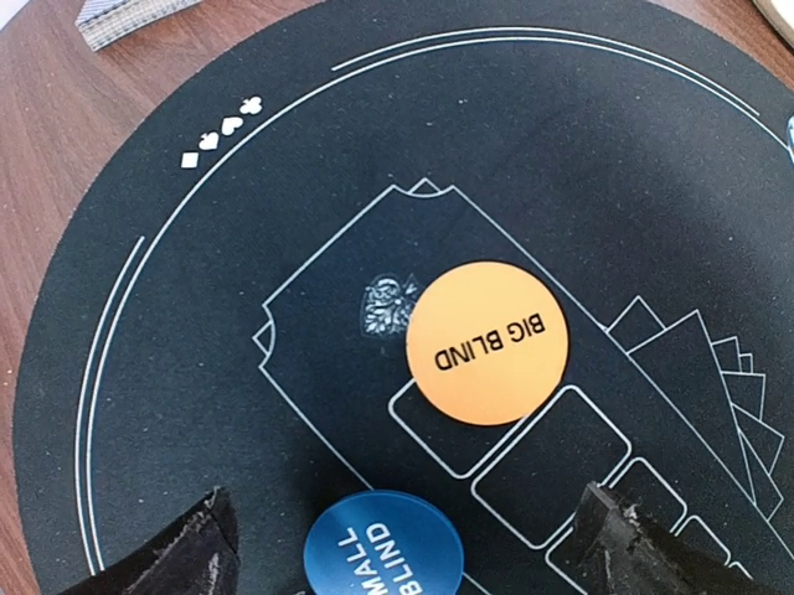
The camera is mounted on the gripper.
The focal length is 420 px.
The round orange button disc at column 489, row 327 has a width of five centimetres.
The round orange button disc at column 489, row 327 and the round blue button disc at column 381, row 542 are seven centimetres apart.
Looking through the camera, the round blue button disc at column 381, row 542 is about eleven centimetres away.
